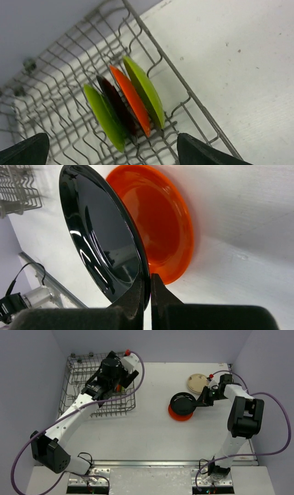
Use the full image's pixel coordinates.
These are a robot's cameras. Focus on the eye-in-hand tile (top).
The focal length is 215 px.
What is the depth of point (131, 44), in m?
0.500
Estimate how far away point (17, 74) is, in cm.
53.5
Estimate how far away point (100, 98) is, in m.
0.359
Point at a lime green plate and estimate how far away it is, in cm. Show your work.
Pixel: (105, 117)
Edge pixels: (85, 83), (124, 148)
Span in the image = √((124 - 85)² + (148 - 83)²) = 76 px
Physical span ≈ 13.1 cm
Depth = focal length · physical span / span in the image = 215 · 13.1 / 76 = 37.1 cm
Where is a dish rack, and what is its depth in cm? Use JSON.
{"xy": [54, 73], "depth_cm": 56.8}
